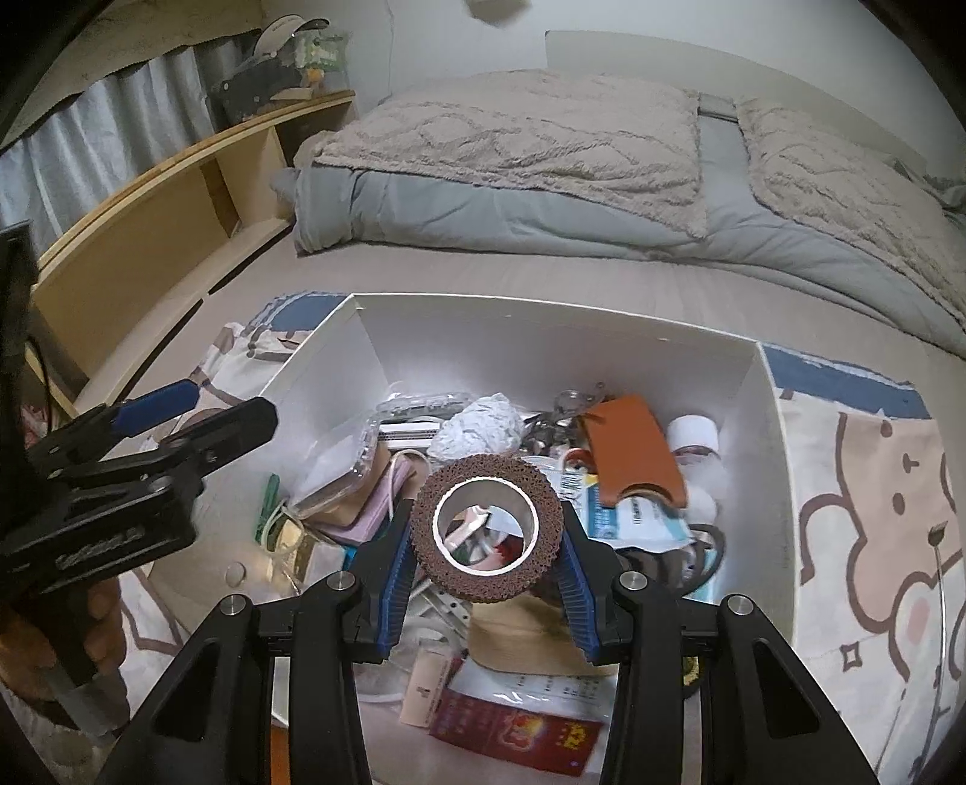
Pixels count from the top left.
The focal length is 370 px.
Prompt: which way does the brown tape roll @ (508,483) move in the image to get to the white box @ (528,350), up or down?
Response: up

Prompt: Looking at the gripper camera image, is the brown tape roll @ (508,483) wider than 2.3 centimetres?
Response: yes

Prompt: If someone dragged the orange leather holder @ (632,453) to the brown tape roll @ (508,483), would that drag bring the object closer to the camera or farther from it?
Response: closer

Prompt: Imagine sliding the white box @ (528,350) to where the orange leather holder @ (632,453) is: how far left/right, up/down and forward/back does it go, by the camera's axes? [centimeters]
Response: right: 5, then down: 7, then back: 7

